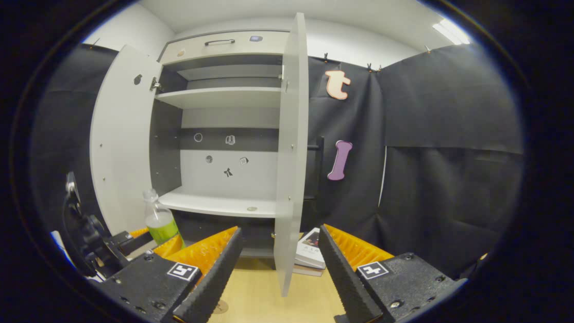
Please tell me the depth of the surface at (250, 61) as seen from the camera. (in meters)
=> 0.501 m
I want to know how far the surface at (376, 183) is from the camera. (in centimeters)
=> 110.5 cm
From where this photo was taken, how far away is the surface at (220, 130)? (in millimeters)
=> 716 mm
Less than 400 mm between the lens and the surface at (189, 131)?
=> no
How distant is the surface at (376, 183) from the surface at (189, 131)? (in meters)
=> 1.271 m
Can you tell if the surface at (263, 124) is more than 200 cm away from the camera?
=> no
